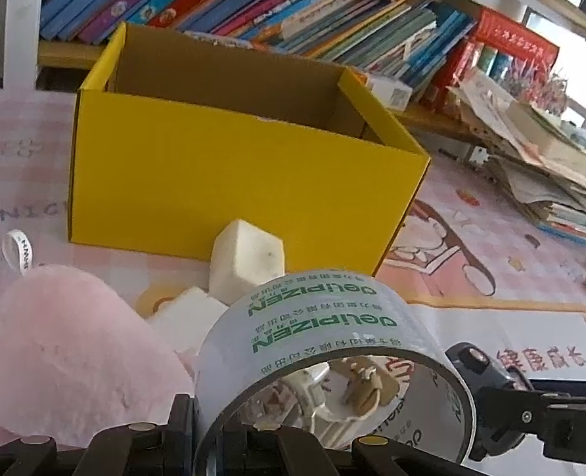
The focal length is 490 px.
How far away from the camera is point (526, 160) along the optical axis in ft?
1.877

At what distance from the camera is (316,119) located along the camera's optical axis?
523 millimetres

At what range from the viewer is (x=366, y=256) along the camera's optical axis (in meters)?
0.381

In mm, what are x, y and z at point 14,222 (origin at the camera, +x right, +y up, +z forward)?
(-206, 15, 324)

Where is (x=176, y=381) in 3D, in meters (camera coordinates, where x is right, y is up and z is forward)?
(-0.042, -0.052, 0.169)

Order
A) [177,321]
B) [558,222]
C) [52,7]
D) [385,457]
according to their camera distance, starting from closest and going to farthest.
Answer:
[385,457] → [177,321] → [52,7] → [558,222]

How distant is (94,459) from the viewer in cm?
7.6

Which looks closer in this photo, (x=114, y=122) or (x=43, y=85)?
(x=114, y=122)

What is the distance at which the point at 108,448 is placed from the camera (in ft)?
0.265

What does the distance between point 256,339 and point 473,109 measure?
62.7 centimetres

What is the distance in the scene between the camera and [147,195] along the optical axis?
1.027 feet

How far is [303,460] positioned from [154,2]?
641 millimetres

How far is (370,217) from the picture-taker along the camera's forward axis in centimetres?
35.8

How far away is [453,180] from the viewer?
0.677m

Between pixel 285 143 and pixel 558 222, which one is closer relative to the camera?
pixel 285 143

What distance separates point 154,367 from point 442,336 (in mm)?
270

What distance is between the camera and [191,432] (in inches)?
4.12

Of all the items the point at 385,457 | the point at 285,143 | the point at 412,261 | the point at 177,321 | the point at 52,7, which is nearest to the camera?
the point at 385,457

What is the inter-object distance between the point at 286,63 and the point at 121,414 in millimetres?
413

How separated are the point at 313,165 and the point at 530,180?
458 millimetres

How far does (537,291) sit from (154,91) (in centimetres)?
46.2

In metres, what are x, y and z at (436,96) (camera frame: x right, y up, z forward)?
(0.249, 0.241, 0.789)

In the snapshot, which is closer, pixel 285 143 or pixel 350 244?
pixel 285 143
